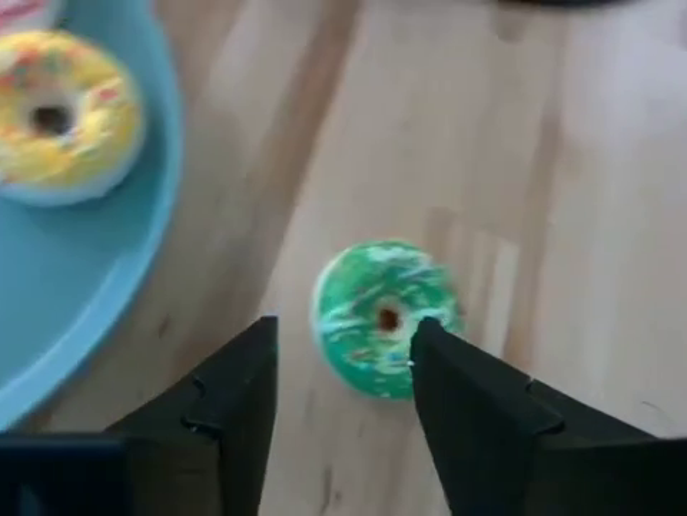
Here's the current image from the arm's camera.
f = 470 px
Q: How distant is the green donut seen at column 385, row 316 from the point at column 557, row 278?
A: Measured point to point, the point at column 557, row 278 and the green donut seen at column 385, row 316 are 3.4 inches apart.
Q: how far between the point at column 299, row 285 and the point at column 623, row 383
A: The point at column 623, row 383 lies at a distance from the point at column 299, row 285 of about 5.2 inches.
Q: Where along the depth axis is the green donut seen at column 385, row 316, counting from the camera?
A: The depth of the green donut seen at column 385, row 316 is 5.5 inches.
Q: How far does the point at column 491, row 159 lie from the point of view of this shot?
A: The distance between the lens and the point at column 491, row 159 is 7.5 inches.
Q: What's the camera depth reading for the point at column 557, row 278?
A: The camera depth at the point at column 557, row 278 is 7.4 inches.
Q: How far does the camera sit from the point at column 278, row 413?
A: Seen from the camera, the point at column 278, row 413 lies at a depth of 5.4 inches.
Q: what's the gap in depth from the point at column 299, row 285 to the point at column 623, row 383
A: The offset in depth of the point at column 623, row 383 relative to the point at column 299, row 285 is 1.4 inches.
